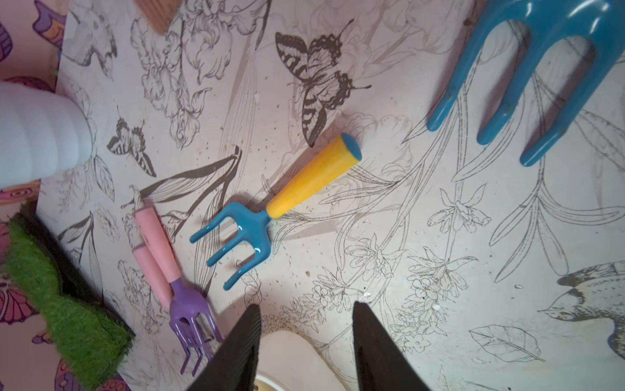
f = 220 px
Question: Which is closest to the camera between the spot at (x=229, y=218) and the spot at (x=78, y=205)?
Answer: the spot at (x=229, y=218)

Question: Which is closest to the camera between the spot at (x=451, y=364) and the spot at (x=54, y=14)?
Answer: the spot at (x=451, y=364)

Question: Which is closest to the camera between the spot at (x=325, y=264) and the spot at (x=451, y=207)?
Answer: the spot at (x=451, y=207)

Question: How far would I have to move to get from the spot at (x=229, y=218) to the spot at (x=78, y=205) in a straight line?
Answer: 33.7 centimeters

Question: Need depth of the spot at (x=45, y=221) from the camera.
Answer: 45.6 centimeters

